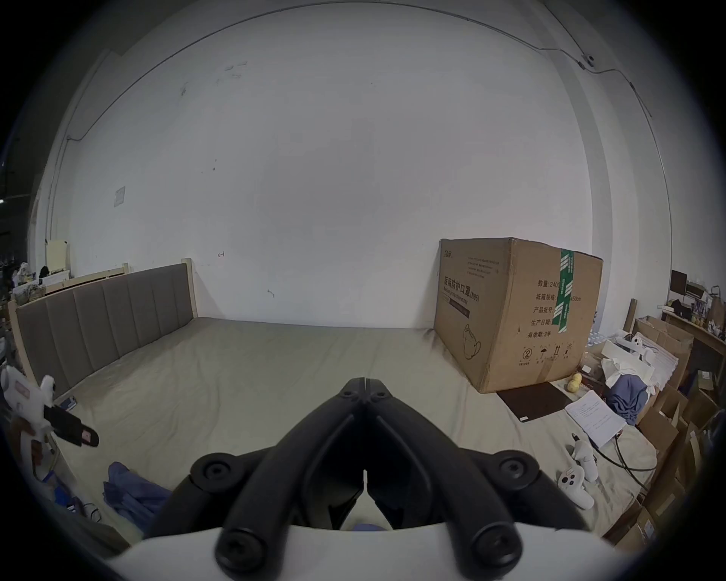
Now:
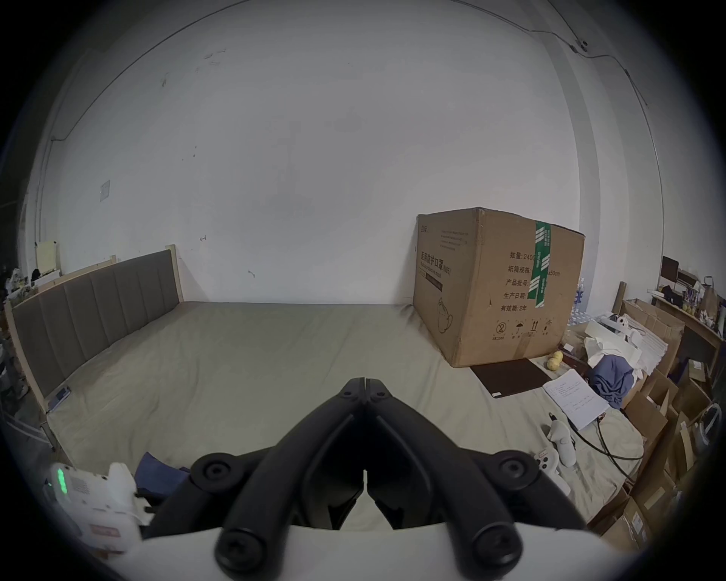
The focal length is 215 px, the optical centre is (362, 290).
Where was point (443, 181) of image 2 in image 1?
[465, 205]
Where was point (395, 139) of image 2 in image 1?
[419, 162]
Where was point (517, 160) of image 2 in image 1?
[534, 184]
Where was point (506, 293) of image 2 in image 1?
[533, 320]
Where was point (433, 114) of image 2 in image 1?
[455, 138]
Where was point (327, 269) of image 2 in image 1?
[349, 292]
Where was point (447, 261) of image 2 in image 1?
[475, 288]
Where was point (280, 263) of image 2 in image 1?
[301, 284]
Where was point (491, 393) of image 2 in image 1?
[519, 417]
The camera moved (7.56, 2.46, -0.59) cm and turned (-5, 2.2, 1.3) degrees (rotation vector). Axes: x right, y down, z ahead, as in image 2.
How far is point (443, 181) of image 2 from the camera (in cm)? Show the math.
In image 1: (465, 205)
Lens distortion: too large to triangulate
Depth by eye ≈ 103.0 cm
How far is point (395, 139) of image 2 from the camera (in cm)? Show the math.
In image 1: (419, 162)
Lens distortion: too large to triangulate
Depth by eye ≈ 95.3 cm
